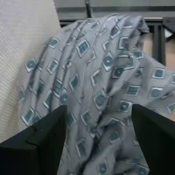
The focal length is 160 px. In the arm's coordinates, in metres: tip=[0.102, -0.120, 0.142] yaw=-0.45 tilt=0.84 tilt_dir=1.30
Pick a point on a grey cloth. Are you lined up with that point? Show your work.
Grey cloth: pixel (98, 110)
Spot straight below the gripper: (113, 138)
Error right in the picture: about -0.012 m
Error up in the picture: about 0.025 m
Picture right, in the arm's axes = (cos(yaw), sin(yaw)) = (cos(-0.45), sin(-0.45)) = (0.900, -0.435)
Picture up, in the arm's axes = (-sin(yaw), cos(yaw)) = (0.435, 0.900)
Move = error right * picture right + error up * picture up = -0.012 * (0.900, -0.435) + 0.025 * (0.435, 0.900) = (0.000, 0.028) m
Target = tip + move = (0.102, -0.120) + (0.000, 0.028) = (0.102, -0.092) m
Distance to move = sqrt(0.000^2 + 0.028^2) = 0.028 m
Lined up (within 0.02 m)? 0.028 >= 0.02, so no
